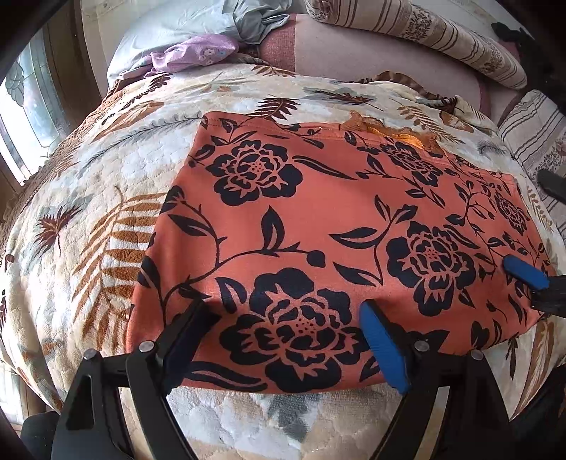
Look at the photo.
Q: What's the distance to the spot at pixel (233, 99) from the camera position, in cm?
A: 29.9 centimeters, roughly.
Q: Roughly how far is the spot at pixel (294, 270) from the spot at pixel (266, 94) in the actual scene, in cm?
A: About 35.3 centimeters apart.
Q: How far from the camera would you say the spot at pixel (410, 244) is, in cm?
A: 13.1 centimeters.
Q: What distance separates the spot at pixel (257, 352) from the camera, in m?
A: The camera is 0.100 meters from the spot at pixel (257, 352).
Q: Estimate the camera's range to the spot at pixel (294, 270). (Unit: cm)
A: I'd estimate 12.2 centimeters.
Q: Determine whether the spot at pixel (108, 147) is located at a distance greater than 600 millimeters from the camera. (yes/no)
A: No
